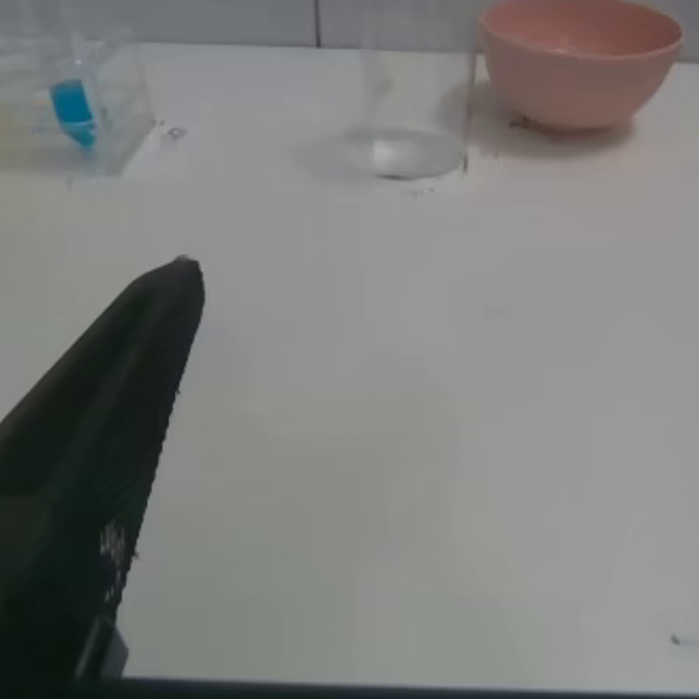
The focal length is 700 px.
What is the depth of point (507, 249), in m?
0.412
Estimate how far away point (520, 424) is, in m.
0.308
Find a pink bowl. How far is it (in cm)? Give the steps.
Position in the image: (599, 80)
Opposite edges: (486, 61), (672, 61)
Span in pixels = 672 - 486 = 186 px
Real span ~ 12.6 cm
Depth = focal length * real span / span in pixels = 700 * 12.6 / 186 = 47.4 cm
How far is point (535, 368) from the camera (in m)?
0.336
